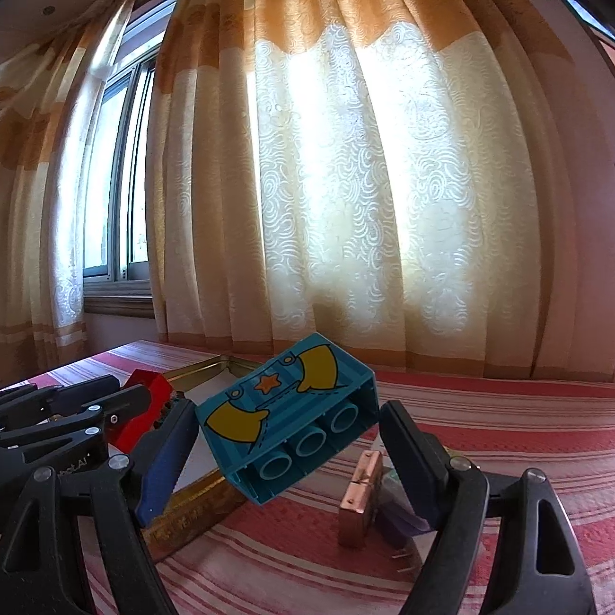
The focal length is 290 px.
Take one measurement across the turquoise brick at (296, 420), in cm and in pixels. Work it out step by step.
Real size ≈ 4.7 cm
Edge pixels: (260, 366), (324, 463)
Apparent size = sqrt((324 - 260)^2 + (463 - 366)^2) = 116 px
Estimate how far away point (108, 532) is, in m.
0.044
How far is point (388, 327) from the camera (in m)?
0.478
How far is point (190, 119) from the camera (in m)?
0.504
